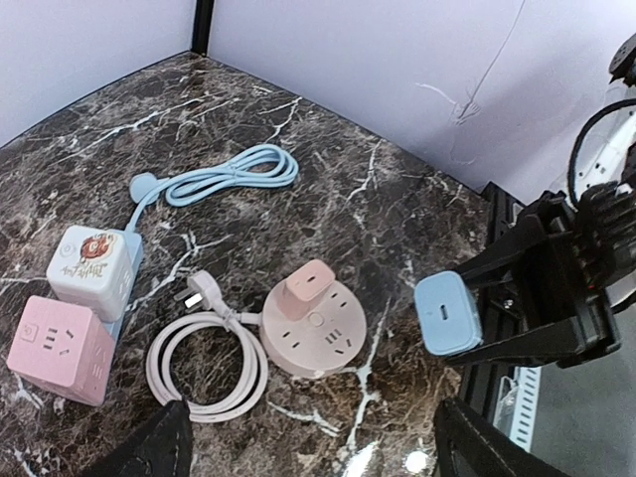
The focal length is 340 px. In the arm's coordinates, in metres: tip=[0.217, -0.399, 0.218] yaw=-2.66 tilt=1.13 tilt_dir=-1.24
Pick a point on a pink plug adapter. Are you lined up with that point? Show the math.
Pink plug adapter: pixel (314, 322)
Spot straight below the gripper: (247, 455)
Error right in the image ≈ 0.051 m
Error up in the image ≈ 0.122 m
Image right, in the arm's axes = (cos(yaw), sin(yaw)) = (cos(-2.66), sin(-2.66)) = (-0.886, -0.463)
Image up, in the arm's axes = (-sin(yaw), cos(yaw)) = (0.463, -0.886)
Move = error right × image right + error up × image up = 0.051 × (-0.886, -0.463) + 0.122 × (0.463, -0.886) = (0.011, -0.132) m
New position = tip + move = (0.217, -0.399) + (0.011, -0.132) = (0.228, -0.531) m
Length of the move = √(0.011² + (-0.132)²) = 0.132 m
Lined up (within 0.02 m)? 0.132 ≥ 0.02, so no
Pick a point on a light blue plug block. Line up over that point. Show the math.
Light blue plug block: pixel (444, 303)
Spot straight below the gripper: (247, 455)
Error right in the image ≈ 0.077 m
Error up in the image ≈ 0.061 m
Image right, in the arm's axes = (cos(yaw), sin(yaw)) = (cos(-2.66), sin(-2.66)) = (-0.886, -0.463)
Image up, in the arm's axes = (-sin(yaw), cos(yaw)) = (0.463, -0.886)
Move = error right × image right + error up × image up = 0.077 × (-0.886, -0.463) + 0.061 × (0.463, -0.886) = (-0.040, -0.090) m
New position = tip + move = (0.217, -0.399) + (-0.040, -0.090) = (0.177, -0.489) m
Length of the move = √((-0.040)² + (-0.090)²) = 0.098 m
Lined up already (within 0.02 m)? 0.098 ≥ 0.02, so no
